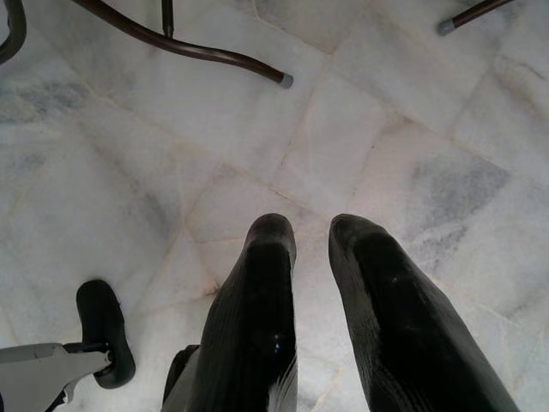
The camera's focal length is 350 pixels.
(1) If I'm looking through this camera, how far away is point (x=484, y=130)? Roughly is fine.
Solution: 26 inches
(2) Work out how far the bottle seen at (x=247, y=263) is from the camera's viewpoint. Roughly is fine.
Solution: not visible
(3) Say the depth of point (x=15, y=281). Roughly is fine.
Solution: 25 inches
(4) Locate the tiled floor and estimate the distance from the camera (inches).
Solution: (x=387, y=112), 26 inches
